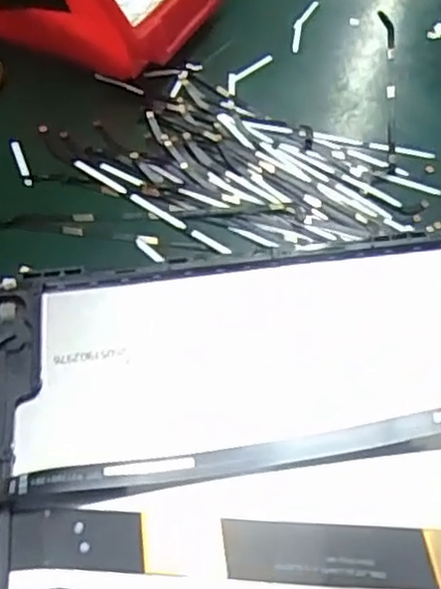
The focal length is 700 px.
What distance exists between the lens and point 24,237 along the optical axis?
0.32 m

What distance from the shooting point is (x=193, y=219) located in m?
0.32

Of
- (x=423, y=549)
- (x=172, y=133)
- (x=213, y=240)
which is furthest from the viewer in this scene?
(x=172, y=133)

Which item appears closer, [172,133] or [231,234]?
[231,234]

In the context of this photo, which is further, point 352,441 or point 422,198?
point 422,198

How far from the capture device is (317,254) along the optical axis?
0.21 m

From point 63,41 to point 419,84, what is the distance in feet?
0.63

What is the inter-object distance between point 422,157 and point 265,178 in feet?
0.26

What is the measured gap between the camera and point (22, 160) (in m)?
0.34

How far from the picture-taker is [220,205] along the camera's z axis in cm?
32.3

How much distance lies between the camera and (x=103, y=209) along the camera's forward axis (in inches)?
12.74

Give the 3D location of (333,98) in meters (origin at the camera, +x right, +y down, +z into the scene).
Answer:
(0.060, -0.104, 0.372)

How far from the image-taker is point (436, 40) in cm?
40.2

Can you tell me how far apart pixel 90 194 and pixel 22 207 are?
3.1 cm

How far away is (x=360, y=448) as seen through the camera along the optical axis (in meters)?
0.17

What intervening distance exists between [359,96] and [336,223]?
3.71 inches

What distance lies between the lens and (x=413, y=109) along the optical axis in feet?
1.21

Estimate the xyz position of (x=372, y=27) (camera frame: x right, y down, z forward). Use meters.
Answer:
(0.090, -0.157, 0.410)

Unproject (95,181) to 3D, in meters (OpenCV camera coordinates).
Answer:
(-0.059, -0.053, 0.335)

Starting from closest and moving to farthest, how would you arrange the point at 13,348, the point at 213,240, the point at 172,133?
the point at 13,348 → the point at 213,240 → the point at 172,133

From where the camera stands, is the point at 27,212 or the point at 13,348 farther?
the point at 27,212

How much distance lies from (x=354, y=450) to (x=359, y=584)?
3.0 centimetres

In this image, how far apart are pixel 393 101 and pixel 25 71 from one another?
197mm
